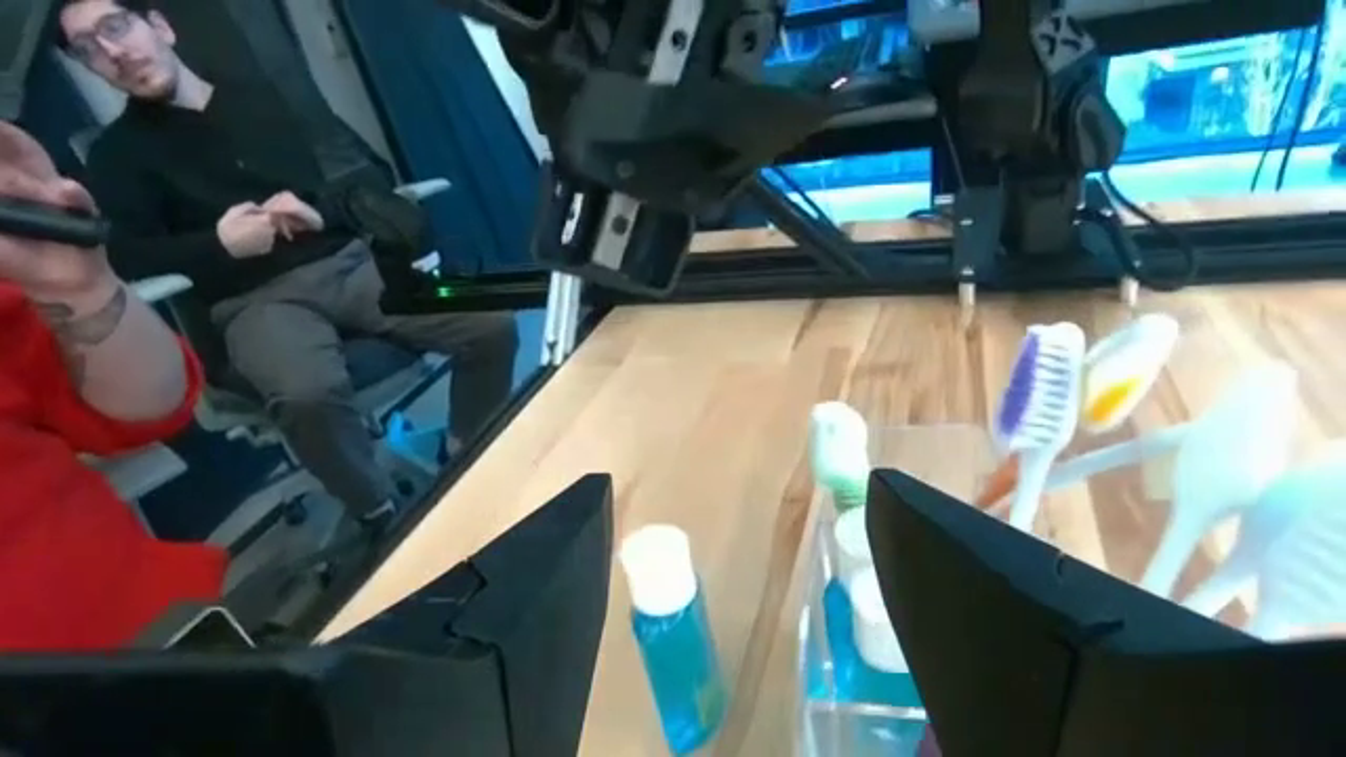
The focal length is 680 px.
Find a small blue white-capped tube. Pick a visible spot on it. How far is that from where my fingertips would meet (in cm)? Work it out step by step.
Where the fingertips would meet: at (752, 494), depth ≈ 10.9 cm
Small blue white-capped tube: at (669, 623), depth ≈ 22.3 cm
Forward = object depth - fingertip depth = 22.3 - 10.9 = 11.4 cm
Right of the fingertips ≈ -1.6 cm
Down from the fingertips ≈ 6.2 cm
Straight-line distance = √(forward² + right² + down²) = √(11.4² + (-1.6)² + 6.2²) = 13.1 cm
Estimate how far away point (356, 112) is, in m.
2.222
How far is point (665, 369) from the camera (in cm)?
50.9
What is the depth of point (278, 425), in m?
1.318
